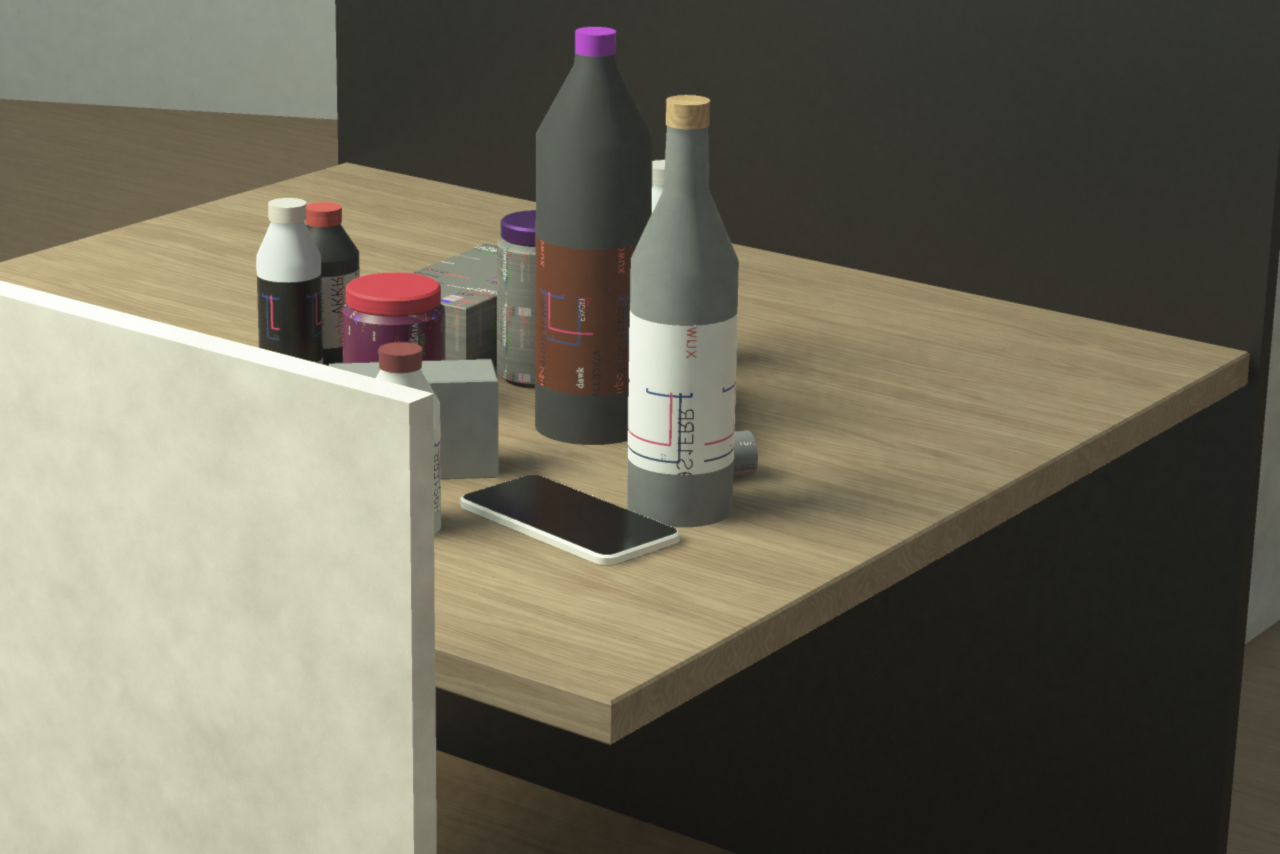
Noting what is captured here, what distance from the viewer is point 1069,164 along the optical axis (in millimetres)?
2609

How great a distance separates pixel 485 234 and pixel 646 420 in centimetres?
77.0

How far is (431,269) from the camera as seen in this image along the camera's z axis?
99.74 inches

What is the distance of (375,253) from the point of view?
2.797m

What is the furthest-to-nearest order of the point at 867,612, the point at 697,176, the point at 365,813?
the point at 867,612 → the point at 697,176 → the point at 365,813

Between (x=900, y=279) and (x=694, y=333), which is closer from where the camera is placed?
(x=694, y=333)

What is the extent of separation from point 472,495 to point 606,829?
98.3 cm

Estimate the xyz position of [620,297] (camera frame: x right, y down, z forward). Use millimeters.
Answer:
(-15, -97, 2275)

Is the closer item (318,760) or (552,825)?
(318,760)

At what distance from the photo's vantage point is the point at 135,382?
5.733 feet

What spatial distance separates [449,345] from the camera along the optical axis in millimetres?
2449

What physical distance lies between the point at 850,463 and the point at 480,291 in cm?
37.7

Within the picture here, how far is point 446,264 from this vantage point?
2548mm

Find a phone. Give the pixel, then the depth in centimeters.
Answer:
(570, 520), 213.3 centimeters

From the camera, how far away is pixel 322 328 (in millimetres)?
2470

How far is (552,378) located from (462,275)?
24.7 cm

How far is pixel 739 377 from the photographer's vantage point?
8.098 feet

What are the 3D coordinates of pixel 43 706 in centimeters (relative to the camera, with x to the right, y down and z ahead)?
(-37.0, 17.3, 187.5)
